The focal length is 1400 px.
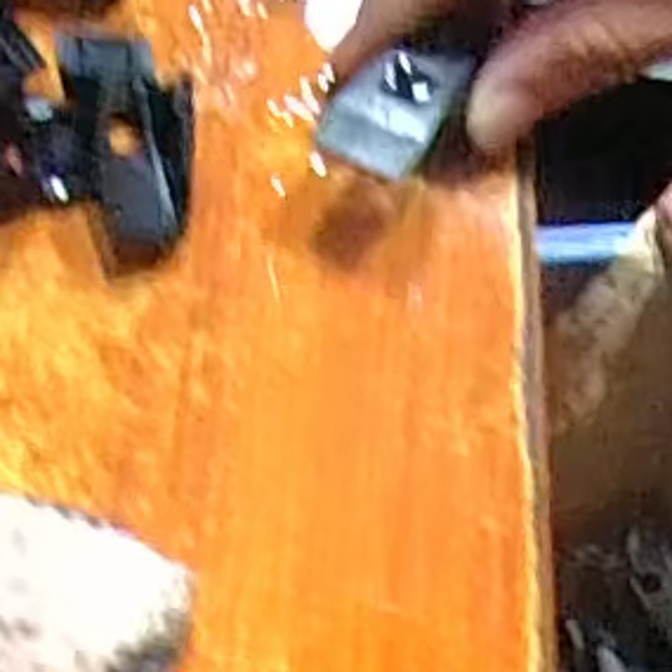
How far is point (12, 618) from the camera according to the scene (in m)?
0.192

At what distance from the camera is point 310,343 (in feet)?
0.764

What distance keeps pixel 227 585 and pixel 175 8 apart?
10.8cm

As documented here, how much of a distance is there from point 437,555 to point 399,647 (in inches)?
0.60

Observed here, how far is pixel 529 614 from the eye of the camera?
217 millimetres

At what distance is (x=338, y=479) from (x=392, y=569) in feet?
0.054

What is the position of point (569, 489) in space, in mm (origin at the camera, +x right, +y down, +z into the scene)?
(108, 71, 654)

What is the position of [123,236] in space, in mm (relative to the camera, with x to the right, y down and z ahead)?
(-36, -17, 239)

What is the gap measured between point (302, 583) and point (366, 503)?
0.053 feet

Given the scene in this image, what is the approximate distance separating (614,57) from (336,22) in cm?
5.0

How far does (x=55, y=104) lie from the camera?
0.245m

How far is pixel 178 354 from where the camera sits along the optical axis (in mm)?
233

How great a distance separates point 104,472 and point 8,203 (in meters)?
0.051

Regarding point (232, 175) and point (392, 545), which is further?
point (232, 175)

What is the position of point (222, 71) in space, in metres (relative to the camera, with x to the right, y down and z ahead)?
(-0.021, -0.048, 0.254)

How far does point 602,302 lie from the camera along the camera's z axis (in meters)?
0.567

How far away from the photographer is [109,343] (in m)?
0.234

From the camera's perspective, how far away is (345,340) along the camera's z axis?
0.233 metres

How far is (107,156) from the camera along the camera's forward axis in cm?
24.2
